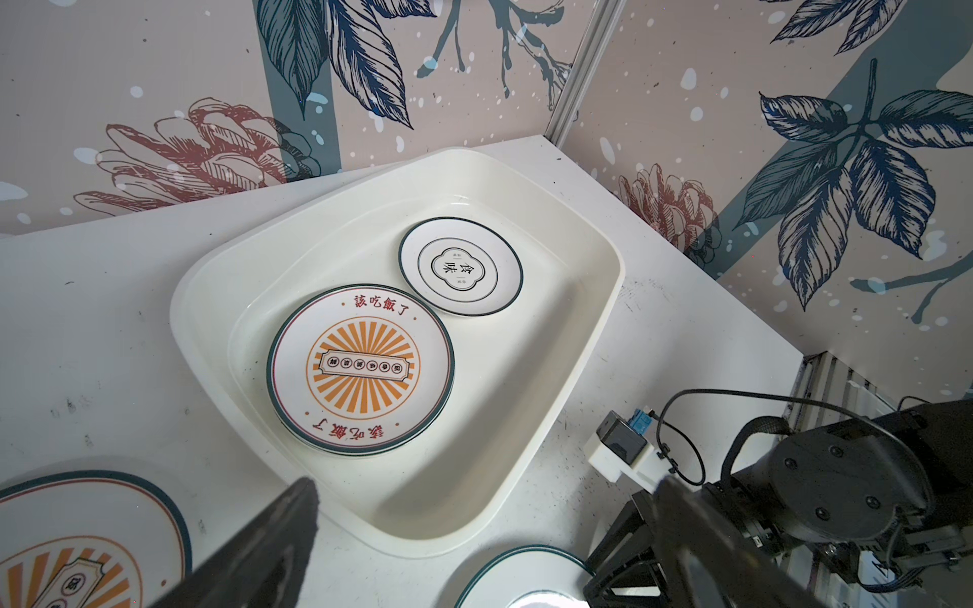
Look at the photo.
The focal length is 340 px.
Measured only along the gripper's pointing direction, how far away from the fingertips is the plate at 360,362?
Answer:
Measured along the approach axis, the fingertips are short of the plate at 360,362 by 0.233 meters.
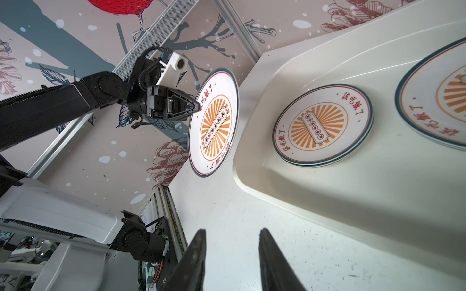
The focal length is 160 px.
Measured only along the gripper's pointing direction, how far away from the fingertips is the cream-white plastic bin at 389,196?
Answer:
Measured along the approach axis, the fingertips are short of the cream-white plastic bin at 389,196 by 0.099 meters.
